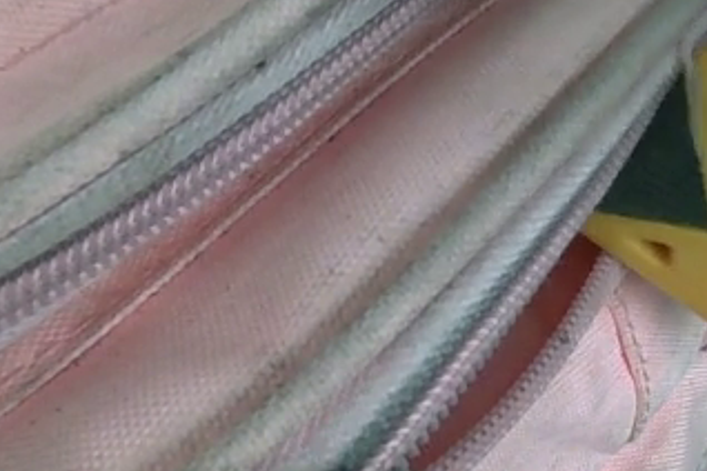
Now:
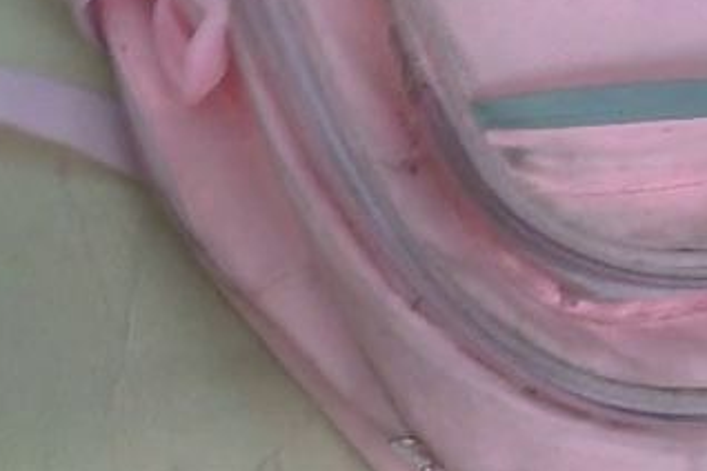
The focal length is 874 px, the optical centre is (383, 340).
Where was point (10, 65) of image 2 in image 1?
out of view
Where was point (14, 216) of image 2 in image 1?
out of view
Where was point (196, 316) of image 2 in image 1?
out of view
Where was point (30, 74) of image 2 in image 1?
out of view
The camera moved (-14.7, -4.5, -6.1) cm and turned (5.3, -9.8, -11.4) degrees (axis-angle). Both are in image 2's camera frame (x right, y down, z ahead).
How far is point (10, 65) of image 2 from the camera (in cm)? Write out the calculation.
In image 1: out of view, so can't triangulate
Estimated depth ≈ 28.0 cm
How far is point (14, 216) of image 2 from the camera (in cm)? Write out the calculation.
In image 1: out of view, so can't triangulate
Estimated depth ≈ 26.4 cm
